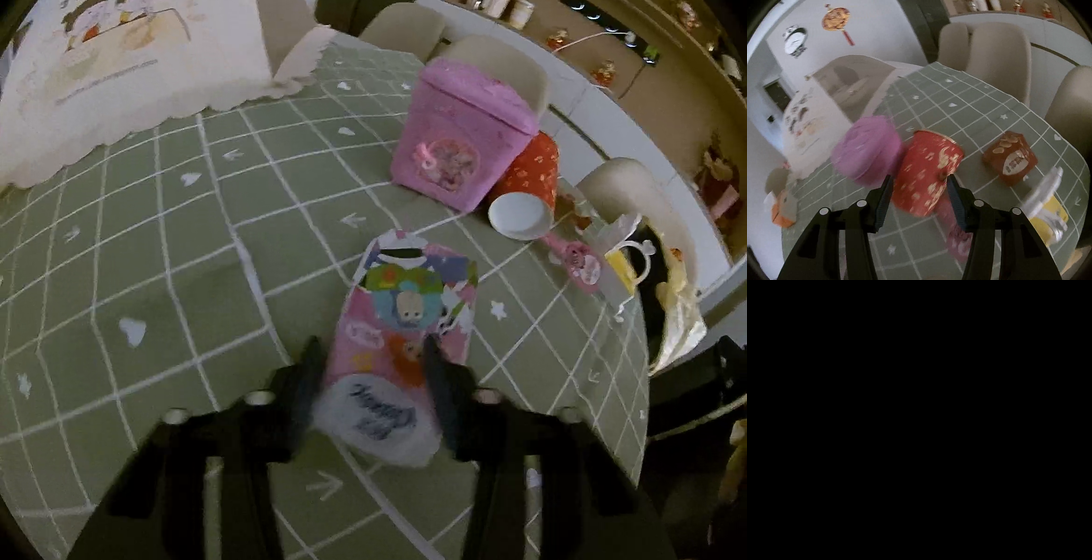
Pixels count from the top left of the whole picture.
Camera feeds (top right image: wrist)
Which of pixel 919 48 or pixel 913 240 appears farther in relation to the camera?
pixel 919 48

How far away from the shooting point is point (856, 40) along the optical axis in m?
1.21

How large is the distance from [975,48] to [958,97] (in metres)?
0.64

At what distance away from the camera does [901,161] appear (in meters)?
0.15

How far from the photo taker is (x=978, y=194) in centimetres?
14.2

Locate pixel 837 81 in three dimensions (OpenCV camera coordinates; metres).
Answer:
(-0.342, -0.262, 0.431)

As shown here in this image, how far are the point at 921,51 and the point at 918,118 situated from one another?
6.426 feet

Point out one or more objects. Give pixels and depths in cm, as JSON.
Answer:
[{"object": "red paper cup", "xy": [928, 172], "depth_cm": 12.1}]

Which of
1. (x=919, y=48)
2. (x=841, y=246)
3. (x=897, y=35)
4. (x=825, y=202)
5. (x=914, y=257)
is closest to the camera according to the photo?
(x=914, y=257)

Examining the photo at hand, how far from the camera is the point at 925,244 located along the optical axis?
0.418 feet

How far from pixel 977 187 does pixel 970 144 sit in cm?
6.7

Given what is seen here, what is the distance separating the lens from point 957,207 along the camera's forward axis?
0.269ft

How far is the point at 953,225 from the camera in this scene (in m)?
0.12

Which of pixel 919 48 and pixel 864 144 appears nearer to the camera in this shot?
pixel 864 144

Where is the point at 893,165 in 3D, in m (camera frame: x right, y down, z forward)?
(-0.029, 0.023, 0.146)

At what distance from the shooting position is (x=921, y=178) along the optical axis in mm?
121

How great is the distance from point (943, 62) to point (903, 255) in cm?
134.6

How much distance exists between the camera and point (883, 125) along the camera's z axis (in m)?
0.14
